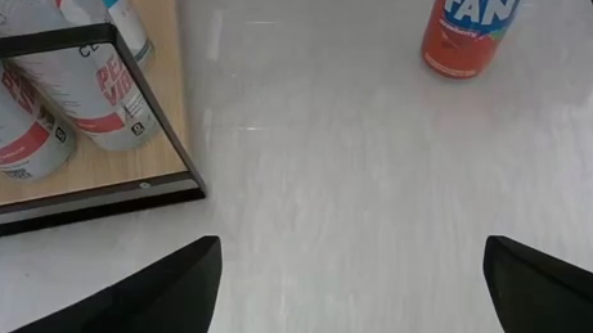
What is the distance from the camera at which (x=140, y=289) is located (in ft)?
0.242

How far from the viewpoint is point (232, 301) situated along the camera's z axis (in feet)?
0.989

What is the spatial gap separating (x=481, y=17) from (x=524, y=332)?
11.37 inches

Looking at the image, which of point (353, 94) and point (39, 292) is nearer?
point (39, 292)

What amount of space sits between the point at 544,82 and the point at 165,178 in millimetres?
346

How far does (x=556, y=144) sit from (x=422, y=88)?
0.125 m

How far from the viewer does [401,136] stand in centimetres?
36.0

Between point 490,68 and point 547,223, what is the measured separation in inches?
6.11

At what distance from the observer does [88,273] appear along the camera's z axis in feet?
1.033

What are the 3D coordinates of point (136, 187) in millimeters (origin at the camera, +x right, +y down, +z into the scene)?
(-117, 15, 309)

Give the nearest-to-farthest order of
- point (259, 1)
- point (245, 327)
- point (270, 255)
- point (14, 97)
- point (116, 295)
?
point (116, 295), point (14, 97), point (245, 327), point (270, 255), point (259, 1)

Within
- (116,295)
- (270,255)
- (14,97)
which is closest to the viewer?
(116,295)

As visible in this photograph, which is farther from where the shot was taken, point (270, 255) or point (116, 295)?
point (270, 255)

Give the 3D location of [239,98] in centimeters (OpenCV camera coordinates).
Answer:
(-5.1, -6.2, 38.3)

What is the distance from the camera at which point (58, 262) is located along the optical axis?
12.57 inches

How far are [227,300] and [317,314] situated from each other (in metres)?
0.066

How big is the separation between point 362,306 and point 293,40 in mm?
258

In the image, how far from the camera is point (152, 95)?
0.737ft

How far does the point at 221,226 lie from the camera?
1.075ft

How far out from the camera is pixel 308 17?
16.80 inches

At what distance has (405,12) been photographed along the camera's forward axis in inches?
16.80

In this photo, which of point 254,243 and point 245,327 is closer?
point 245,327

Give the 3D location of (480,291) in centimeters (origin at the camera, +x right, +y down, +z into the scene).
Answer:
(13.5, 9.2, 29.8)
